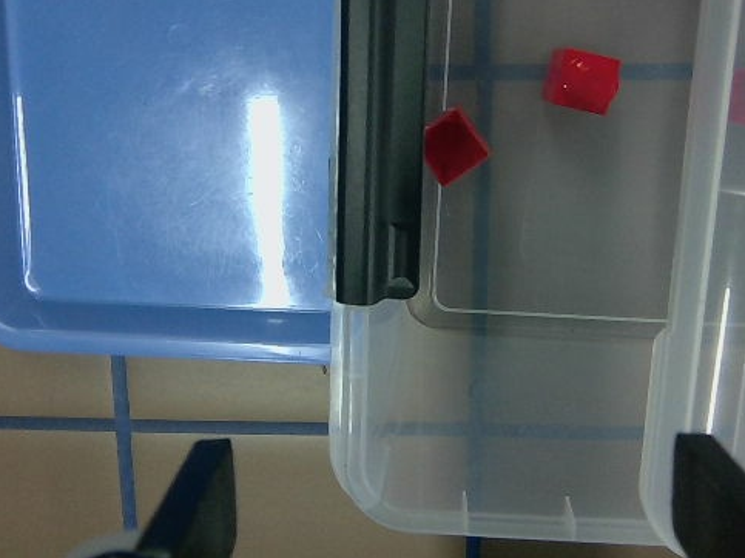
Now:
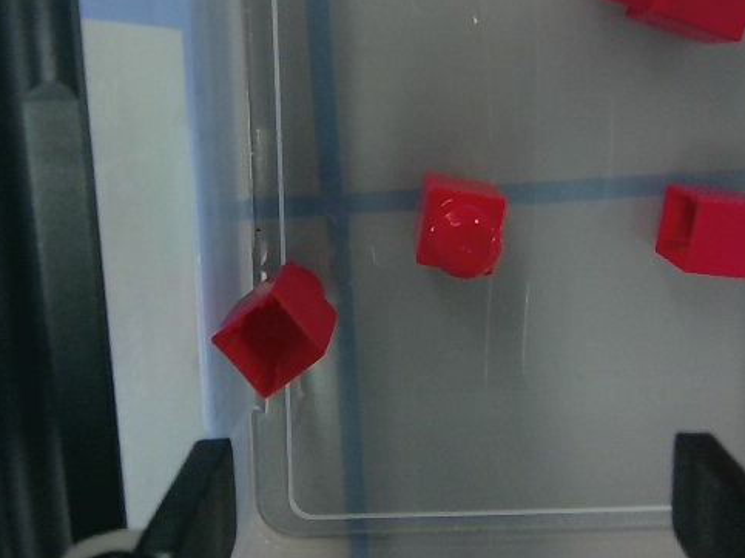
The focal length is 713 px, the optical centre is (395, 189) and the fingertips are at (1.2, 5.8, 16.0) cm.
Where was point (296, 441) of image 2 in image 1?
[441, 246]
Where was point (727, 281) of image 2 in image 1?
out of view
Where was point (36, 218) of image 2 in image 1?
[397, 7]
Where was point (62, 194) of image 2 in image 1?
out of view
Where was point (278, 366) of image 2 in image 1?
[449, 167]
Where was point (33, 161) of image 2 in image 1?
out of view
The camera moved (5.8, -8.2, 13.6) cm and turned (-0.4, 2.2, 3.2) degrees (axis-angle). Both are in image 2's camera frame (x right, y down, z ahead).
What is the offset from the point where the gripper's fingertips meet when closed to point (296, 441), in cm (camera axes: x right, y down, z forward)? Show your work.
In image 1: (441, 246)
Lens distortion: small
Without the rotation = (441, 246) rotated by (0.4, -2.2, -3.2) degrees = (417, 239)
Parallax in y = 239 - 441 = -202 px
Pixels from centre = 239 - 189 = 50 px
Depth = (focal length * move down - pixels from centre * move ahead) / parallax = (713 * (-8.2) - 50 * 13.6) / (-202) = (-5846.6 - 680) / (-202) = -6526.6 / (-202) = 32.3 cm
Right of the camera = (x - centre x) * depth / focal length = (296 - 395) * 32.3 / 713 = -4.5 cm
Down from the camera = (y - centre y) * depth / focal length = (441 - 189) * 32.3 / 713 = 11.4 cm
Offset = (right, down, depth) - fingertips = (-4.5, 11.4, 32.3) - (1.2, 5.8, 16.0) = (-5.7, 5.6, 16.3) cm
Is that point where the fingertips would close? no
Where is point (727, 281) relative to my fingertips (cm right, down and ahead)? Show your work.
In image 1: out of view, so can't triangulate
Estimated depth ≈ 30.6 cm
Right of the camera = (x - centre x) * depth / focal length = (727 - 395) * 30.6 / 713 = 14.2 cm
Down from the camera = (y - centre y) * depth / focal length = (281 - 189) * 30.6 / 713 = 3.9 cm
Offset = (right, down, depth) - fingertips = (14.2, 3.9, 30.6) - (1.2, 5.8, 16.0) = (13.0, -1.9, 14.6) cm
Is that point where the fingertips would close? no
